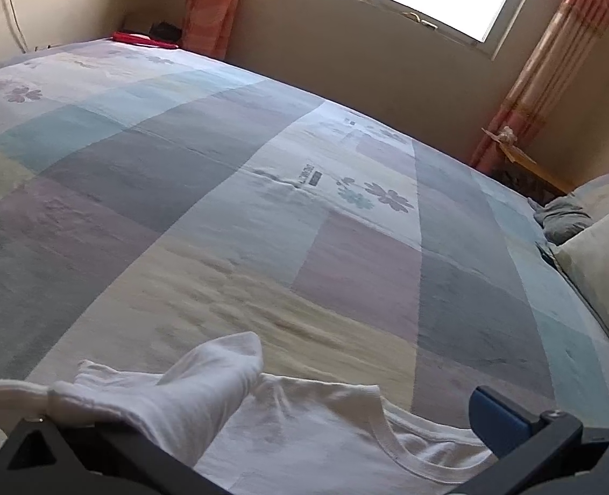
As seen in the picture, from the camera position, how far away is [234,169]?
69.5 centimetres

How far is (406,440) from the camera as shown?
362mm

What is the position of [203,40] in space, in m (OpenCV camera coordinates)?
(-0.624, -1.254, 2.133)

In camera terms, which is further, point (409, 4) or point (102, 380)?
point (409, 4)

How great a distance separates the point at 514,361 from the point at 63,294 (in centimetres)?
60.2

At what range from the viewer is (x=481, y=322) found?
22.71 inches

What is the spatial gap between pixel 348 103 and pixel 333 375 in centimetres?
214.7

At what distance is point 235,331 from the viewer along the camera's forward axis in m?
0.417

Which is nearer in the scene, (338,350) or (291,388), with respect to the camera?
(291,388)

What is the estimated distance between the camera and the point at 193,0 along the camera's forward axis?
2.065 metres

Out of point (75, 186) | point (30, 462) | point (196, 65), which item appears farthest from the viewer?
point (196, 65)

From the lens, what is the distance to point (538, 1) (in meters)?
1.722

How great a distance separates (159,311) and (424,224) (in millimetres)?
569

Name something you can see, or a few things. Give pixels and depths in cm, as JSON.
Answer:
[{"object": "bed", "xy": [236, 200], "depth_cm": 61.7}]

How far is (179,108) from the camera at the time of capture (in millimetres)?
864

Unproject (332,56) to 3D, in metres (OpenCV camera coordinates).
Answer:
(0.142, -1.140, 2.197)

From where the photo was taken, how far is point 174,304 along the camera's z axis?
0.414m
